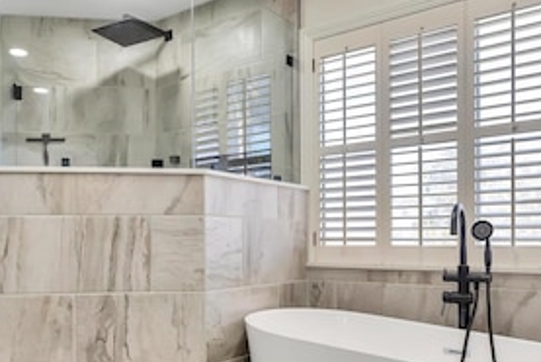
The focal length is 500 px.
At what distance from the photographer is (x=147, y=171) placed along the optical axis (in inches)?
79.2

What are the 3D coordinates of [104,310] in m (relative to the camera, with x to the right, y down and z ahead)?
(-0.66, 0.51, 1.87)

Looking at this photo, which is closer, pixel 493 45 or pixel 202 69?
pixel 493 45

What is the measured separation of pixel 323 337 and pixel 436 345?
47 centimetres

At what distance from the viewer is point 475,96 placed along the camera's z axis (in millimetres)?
2455

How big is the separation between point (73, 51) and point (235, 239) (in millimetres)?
1718

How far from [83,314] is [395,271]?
1.49m

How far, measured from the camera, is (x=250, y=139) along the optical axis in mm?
2766

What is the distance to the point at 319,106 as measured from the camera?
2870 millimetres

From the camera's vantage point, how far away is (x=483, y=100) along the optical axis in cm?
244

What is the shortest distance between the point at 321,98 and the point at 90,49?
1.44 m

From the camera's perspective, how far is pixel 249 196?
7.72 feet

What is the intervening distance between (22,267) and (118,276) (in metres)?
0.37

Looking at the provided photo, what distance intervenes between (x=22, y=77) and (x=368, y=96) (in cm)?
198

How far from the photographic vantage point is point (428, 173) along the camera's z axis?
253 cm

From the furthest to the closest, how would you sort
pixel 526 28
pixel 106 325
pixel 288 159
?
pixel 288 159, pixel 526 28, pixel 106 325

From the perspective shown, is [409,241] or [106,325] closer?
[106,325]

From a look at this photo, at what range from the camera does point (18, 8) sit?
9.44ft

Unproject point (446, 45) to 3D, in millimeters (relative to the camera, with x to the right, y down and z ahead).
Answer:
(774, -595, 2554)

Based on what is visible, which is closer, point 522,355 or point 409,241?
point 522,355

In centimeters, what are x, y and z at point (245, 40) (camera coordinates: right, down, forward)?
(-18, -79, 303)

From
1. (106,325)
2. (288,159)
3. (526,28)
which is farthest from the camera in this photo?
(288,159)

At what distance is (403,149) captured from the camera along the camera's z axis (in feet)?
8.52
